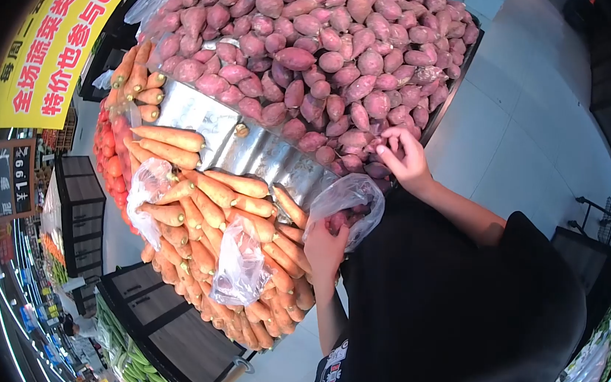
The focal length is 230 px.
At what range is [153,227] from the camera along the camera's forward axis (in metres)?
0.477

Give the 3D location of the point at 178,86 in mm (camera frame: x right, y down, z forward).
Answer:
(-328, -271, 474)

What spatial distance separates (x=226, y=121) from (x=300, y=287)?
0.501m

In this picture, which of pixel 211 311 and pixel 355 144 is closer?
pixel 355 144

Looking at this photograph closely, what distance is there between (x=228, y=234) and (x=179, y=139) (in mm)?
266

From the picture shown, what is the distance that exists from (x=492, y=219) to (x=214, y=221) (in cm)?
61.6

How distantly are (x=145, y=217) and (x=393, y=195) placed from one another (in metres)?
0.650

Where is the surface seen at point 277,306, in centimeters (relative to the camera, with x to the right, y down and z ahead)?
(-9.3, 36.2, 64.6)

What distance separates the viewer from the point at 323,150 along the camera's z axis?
1.745 feet

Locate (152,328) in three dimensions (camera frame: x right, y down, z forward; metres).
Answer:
(-1.365, 1.156, 1.358)

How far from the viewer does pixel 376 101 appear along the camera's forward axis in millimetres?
439

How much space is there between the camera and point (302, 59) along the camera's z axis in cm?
39.2

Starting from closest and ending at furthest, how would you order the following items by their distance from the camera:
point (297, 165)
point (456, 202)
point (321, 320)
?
point (456, 202) < point (321, 320) < point (297, 165)

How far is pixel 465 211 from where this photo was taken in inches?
13.63

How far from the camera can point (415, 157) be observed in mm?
372

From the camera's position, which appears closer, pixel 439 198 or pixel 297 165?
pixel 439 198

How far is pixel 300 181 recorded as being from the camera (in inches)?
24.35

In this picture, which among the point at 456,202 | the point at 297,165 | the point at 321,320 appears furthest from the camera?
the point at 297,165

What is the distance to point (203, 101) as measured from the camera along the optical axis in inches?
19.44

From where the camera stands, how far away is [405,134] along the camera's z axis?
0.370 m

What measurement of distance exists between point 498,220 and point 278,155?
1.771 feet

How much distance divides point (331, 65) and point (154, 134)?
449 mm

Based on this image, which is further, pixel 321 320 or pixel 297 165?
pixel 297 165
